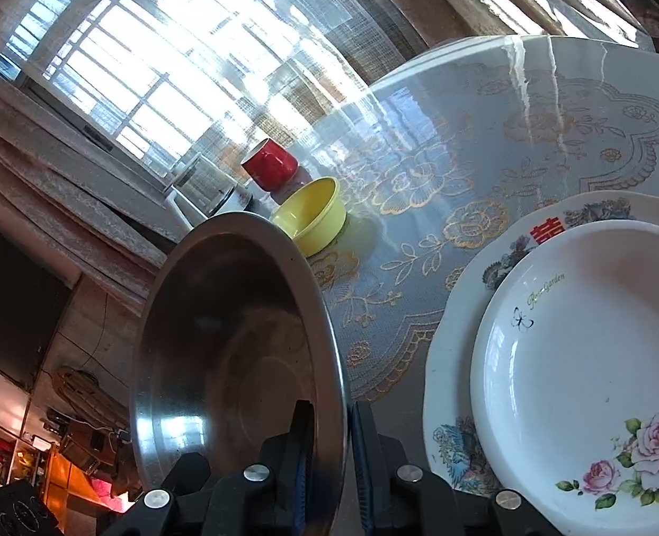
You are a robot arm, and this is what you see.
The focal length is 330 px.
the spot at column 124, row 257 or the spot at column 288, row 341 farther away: The spot at column 124, row 257
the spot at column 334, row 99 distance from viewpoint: 102 centimeters
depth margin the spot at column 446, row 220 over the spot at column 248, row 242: 13 centimeters
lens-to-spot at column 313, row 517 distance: 8 centimeters
